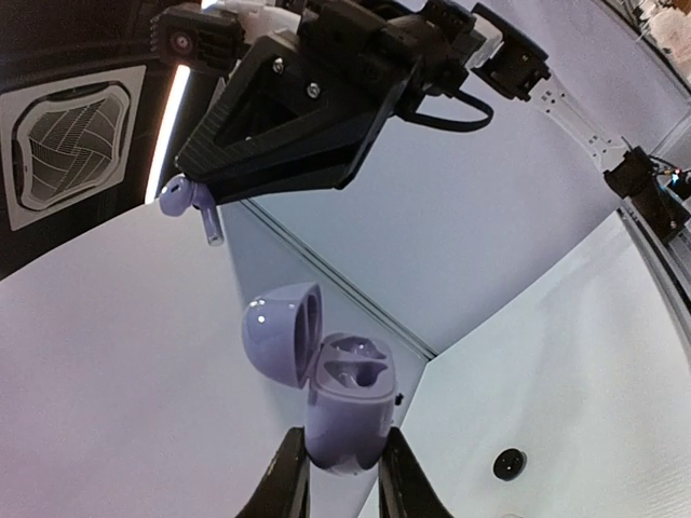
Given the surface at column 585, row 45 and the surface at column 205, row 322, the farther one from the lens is the surface at column 205, row 322.
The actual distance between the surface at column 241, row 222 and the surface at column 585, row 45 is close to forty-one inches.
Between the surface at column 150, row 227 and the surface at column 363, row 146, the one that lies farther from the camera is the surface at column 150, row 227.
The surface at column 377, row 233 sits forty inches from the camera.
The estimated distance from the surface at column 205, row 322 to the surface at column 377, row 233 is twenty inches.
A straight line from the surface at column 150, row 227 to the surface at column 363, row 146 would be thirty-six inches long.
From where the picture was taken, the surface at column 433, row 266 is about thirty-nine inches away.
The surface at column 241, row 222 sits forty-four inches from the camera.
